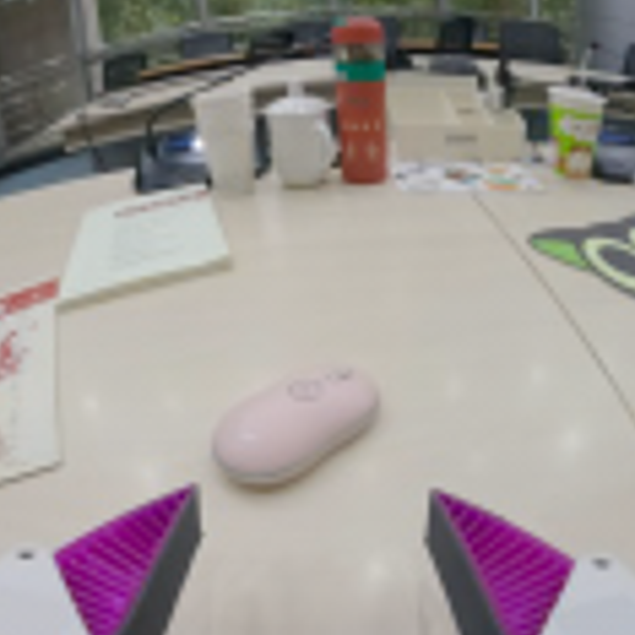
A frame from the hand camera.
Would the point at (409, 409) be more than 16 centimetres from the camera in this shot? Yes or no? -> yes
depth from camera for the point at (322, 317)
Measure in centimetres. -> Roughly 37.9 centimetres from the viewpoint.
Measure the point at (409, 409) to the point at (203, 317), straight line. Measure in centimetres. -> Around 19.2 centimetres.
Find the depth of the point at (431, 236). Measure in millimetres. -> Depth: 486 millimetres.
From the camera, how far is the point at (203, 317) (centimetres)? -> About 39.1 centimetres.
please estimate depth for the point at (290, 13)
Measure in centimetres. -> Somewhere near 442.1 centimetres.
